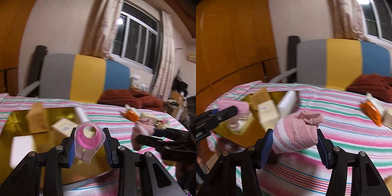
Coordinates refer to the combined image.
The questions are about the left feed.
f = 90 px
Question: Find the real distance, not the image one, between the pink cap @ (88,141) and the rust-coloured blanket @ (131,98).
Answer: approx. 56.5 centimetres

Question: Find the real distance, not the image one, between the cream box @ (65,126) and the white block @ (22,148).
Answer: approx. 13.3 centimetres

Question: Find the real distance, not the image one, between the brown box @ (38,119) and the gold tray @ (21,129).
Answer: approx. 10.5 centimetres

